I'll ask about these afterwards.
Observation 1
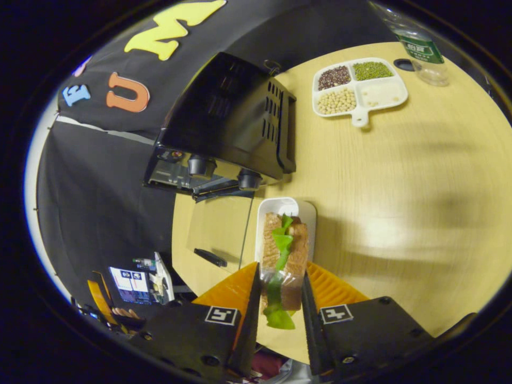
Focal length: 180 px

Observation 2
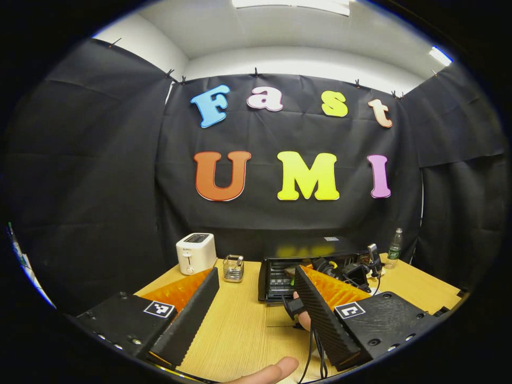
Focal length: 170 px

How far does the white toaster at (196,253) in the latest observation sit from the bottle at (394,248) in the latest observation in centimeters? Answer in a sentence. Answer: A string stretched from the bottle at (394,248) in the latest observation to the white toaster at (196,253) in the latest observation would measure 79.3cm.
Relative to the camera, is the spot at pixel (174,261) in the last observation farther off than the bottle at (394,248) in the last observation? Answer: Yep.
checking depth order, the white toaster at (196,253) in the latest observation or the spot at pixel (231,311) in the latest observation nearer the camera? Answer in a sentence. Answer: Between the white toaster at (196,253) in the latest observation and the spot at pixel (231,311) in the latest observation, the lens is nearest to the spot at pixel (231,311) in the latest observation.
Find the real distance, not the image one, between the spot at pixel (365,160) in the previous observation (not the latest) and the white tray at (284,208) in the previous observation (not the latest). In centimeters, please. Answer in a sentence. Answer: Measured point to point, the spot at pixel (365,160) in the previous observation (not the latest) and the white tray at (284,208) in the previous observation (not the latest) are 13.5cm apart.
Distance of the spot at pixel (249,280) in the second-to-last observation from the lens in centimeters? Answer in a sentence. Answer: The distance from the camera to the spot at pixel (249,280) in the second-to-last observation comes out to 10.9cm.
